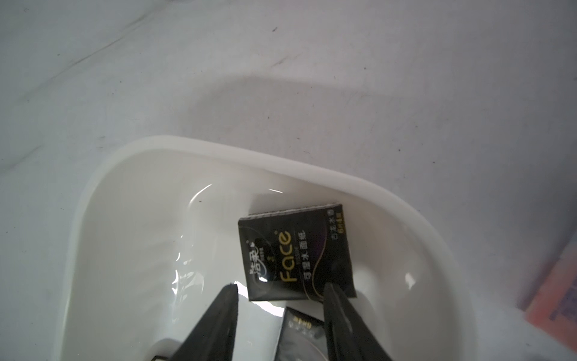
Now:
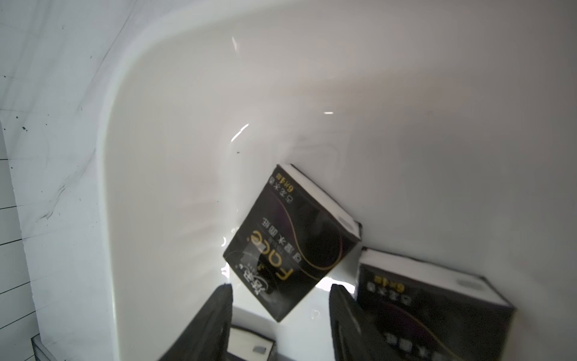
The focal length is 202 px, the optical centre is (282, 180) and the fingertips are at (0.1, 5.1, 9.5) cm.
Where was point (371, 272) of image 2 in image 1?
[292, 313]
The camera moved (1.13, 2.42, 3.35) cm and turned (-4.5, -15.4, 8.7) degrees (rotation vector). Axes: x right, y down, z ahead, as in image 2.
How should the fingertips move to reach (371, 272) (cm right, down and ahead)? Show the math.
Same point in image 1: (292, 313)
Lens distortion: small, but non-square pixels can throw off triangulation
Estimated depth ≈ 8.2 cm
Right of the camera ≈ 3.6 cm
Down from the camera ≈ 3.4 cm
Offset = (right, down, depth) − fingertips = (3.6, 3.4, 8.2) − (0.1, 5.1, 9.5) = (3.5, -1.7, -1.3) cm
Between the fingers? no
